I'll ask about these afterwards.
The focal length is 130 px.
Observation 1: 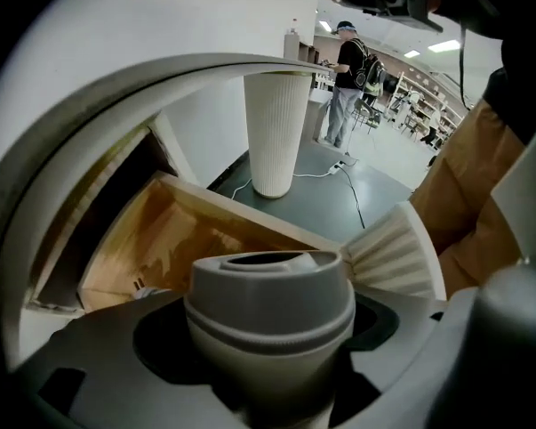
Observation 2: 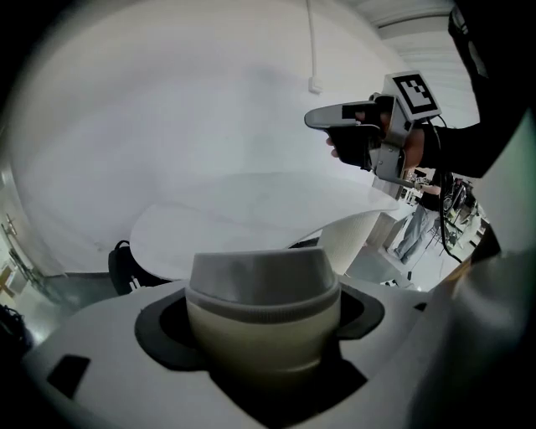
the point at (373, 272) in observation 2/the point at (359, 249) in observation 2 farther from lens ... the point at (373, 272) in observation 2
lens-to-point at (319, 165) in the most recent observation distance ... 76 cm
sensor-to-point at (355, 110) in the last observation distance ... 12 cm
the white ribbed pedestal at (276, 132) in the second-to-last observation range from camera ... 50 cm
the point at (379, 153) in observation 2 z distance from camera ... 14 cm
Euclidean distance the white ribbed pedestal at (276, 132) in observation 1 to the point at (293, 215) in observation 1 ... 47 cm
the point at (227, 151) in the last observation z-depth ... 55 cm
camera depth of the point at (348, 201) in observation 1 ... 86 cm
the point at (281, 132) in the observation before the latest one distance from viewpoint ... 50 cm
